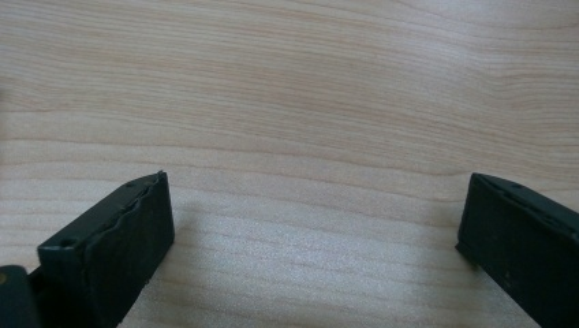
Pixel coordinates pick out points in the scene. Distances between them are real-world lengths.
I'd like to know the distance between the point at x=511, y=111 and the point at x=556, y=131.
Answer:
0.017 m
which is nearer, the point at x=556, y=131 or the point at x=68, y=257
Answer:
the point at x=68, y=257
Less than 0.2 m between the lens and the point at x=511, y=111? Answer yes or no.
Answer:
yes
